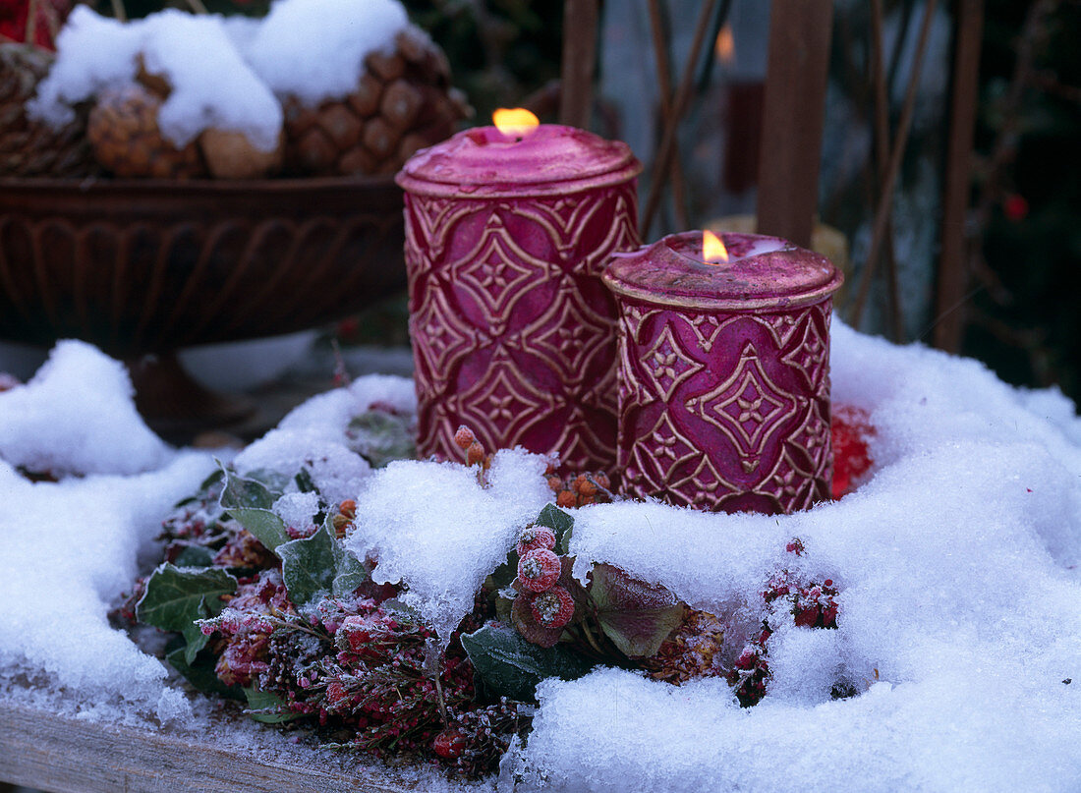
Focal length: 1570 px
The depth of the green leaf at (x=519, y=662) is 16.4 inches.
The depth of the candle rim at (x=522, y=170) is 18.6 inches.
The depth of the berry cluster at (x=777, y=604) is 16.5 inches.
The depth of the pine cone at (x=377, y=115) is 23.8 inches.
The depth of pixel (x=424, y=672) is 16.5 inches.
The depth of the short pink candle at (x=518, y=290) is 18.9 inches.
From the lens, pixel (x=357, y=193) is about 23.3 inches away.
When pixel (x=849, y=362) and pixel (x=950, y=260) are compared by distance to the camera, the closer is pixel (x=849, y=362).
